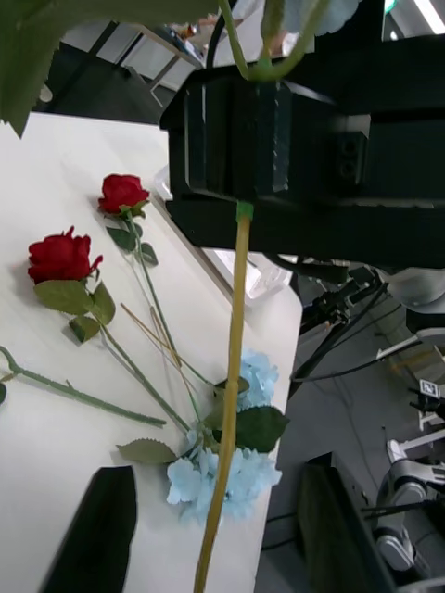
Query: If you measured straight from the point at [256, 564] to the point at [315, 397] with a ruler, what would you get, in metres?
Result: 2.566 m
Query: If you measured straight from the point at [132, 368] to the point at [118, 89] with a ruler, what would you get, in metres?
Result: 3.164 m
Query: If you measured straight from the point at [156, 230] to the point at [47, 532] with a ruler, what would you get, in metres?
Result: 0.538 m
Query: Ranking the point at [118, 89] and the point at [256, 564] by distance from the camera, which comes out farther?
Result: The point at [118, 89]
